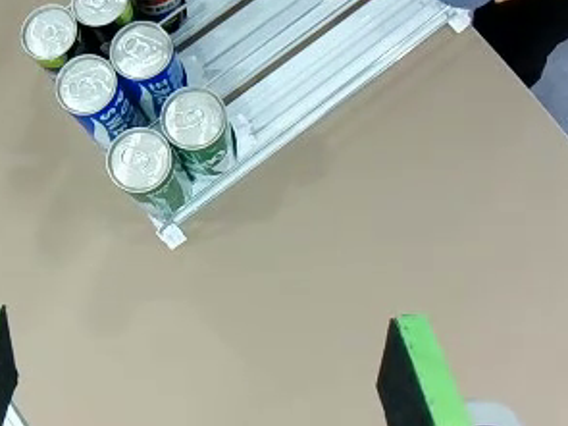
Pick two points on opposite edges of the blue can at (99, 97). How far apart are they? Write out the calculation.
Physical span ≈ 4.4 cm
Edge pixels: (74, 114), (119, 85)
Span in the image = √((119 − 74)² + (114 − 85)²) = 54 px
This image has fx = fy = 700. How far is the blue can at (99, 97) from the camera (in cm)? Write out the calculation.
Depth = focal length × physical span ÷ span in the image = 700 × 4.4 ÷ 54 = 57.0 cm
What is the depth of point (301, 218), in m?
0.649
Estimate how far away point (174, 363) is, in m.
0.630
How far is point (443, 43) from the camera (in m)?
0.673
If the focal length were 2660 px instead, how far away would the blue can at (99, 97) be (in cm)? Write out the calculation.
Depth = focal length × physical span ÷ span in the image = 2660 × 4.4 ÷ 54 = 216.7 cm
